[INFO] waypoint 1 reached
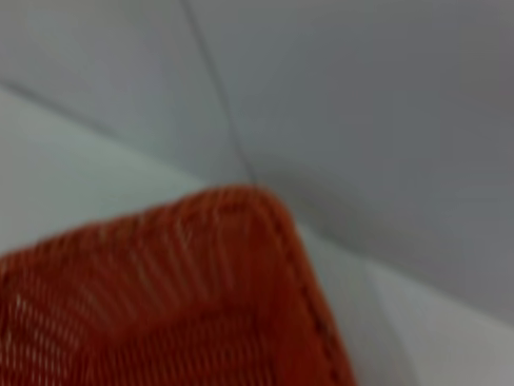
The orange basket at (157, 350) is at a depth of 43.6 centimetres.
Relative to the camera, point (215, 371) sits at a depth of 41.7 centimetres.
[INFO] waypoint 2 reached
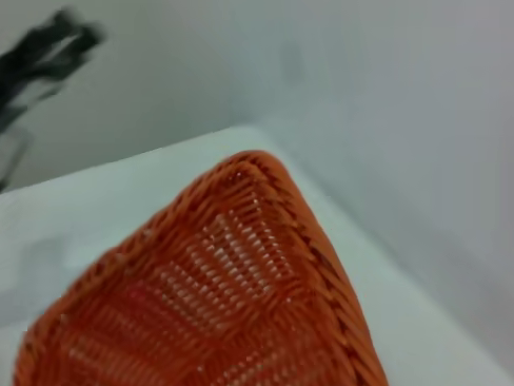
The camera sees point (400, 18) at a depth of 47.8 centimetres.
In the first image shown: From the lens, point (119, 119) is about 55.4 centimetres away.
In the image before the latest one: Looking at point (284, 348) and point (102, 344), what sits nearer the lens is point (284, 348).
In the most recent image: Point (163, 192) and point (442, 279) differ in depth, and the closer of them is point (442, 279).
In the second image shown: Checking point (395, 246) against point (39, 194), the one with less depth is point (395, 246).
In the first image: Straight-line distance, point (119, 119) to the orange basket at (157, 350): 21.5 centimetres.
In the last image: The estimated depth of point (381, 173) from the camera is 58.8 centimetres.
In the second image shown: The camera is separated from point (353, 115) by 60.5 centimetres.
